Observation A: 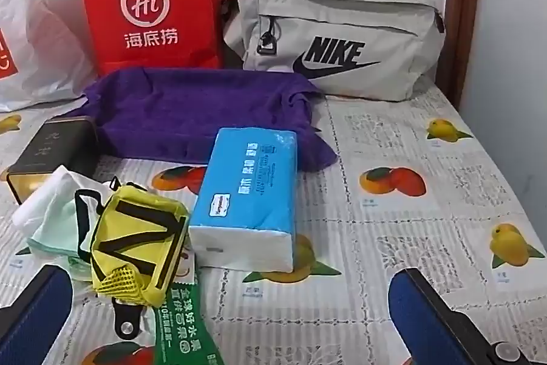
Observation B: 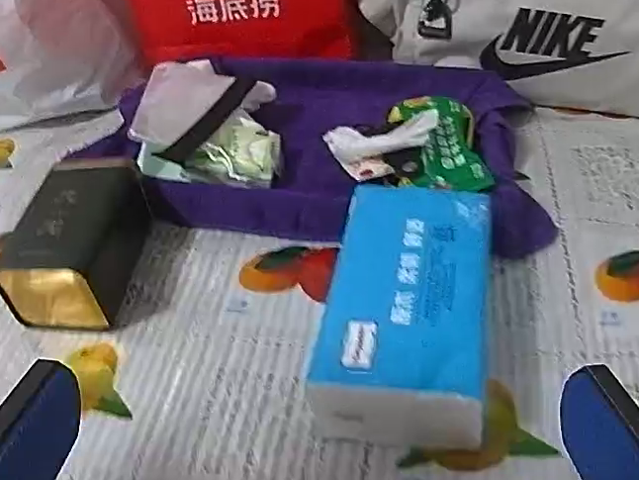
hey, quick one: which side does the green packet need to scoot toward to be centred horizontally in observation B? left
